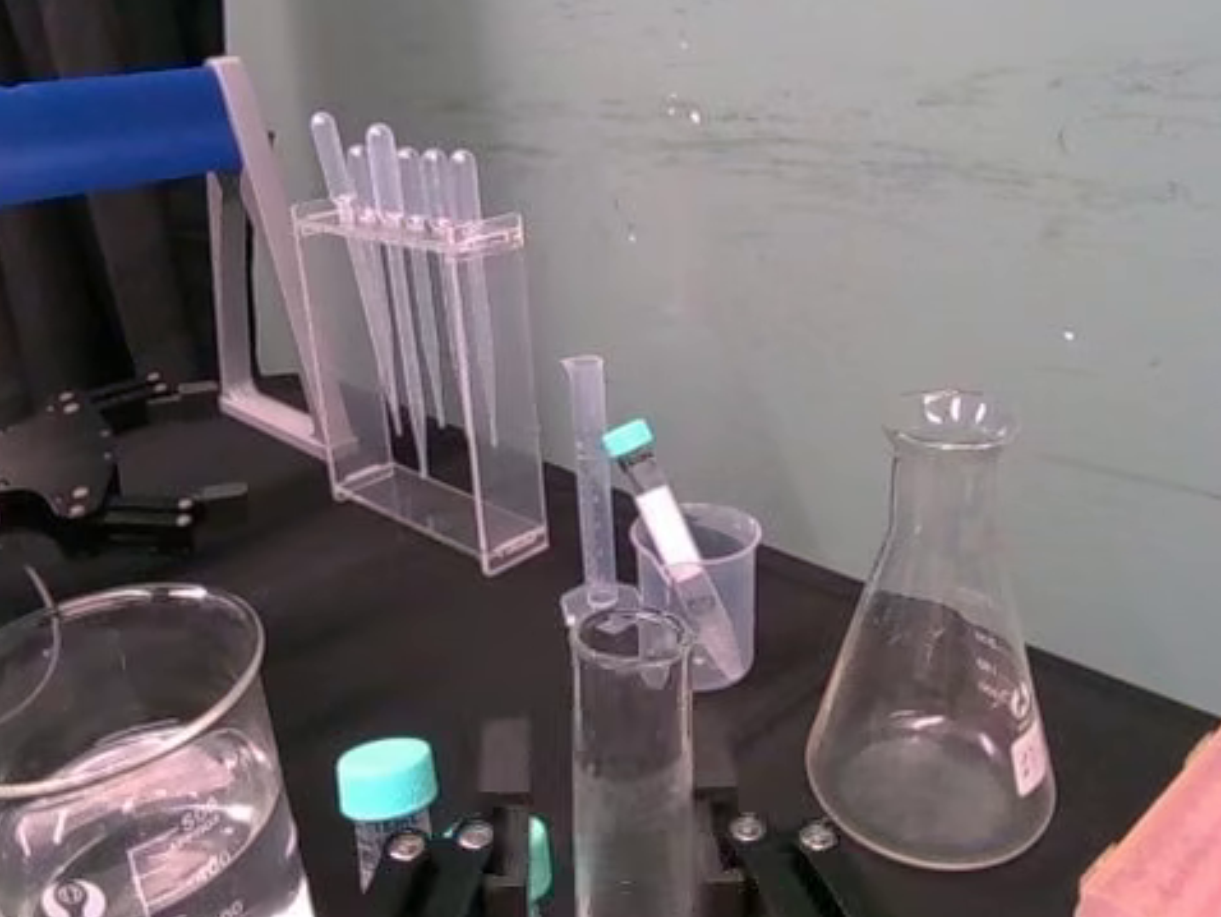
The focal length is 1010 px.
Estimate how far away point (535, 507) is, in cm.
56.6
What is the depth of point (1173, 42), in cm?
56.7
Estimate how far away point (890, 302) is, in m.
0.755
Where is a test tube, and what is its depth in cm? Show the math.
Location: (384, 777)
Edge pixels: (351, 819), (435, 798)
Size in pixels = √((435 - 351)² + (819 - 798)²) = 87 px
True size ≈ 1.9 cm
Depth = focal length × true size / size in pixels = 1010 × 1.9 / 87 = 22.1 cm
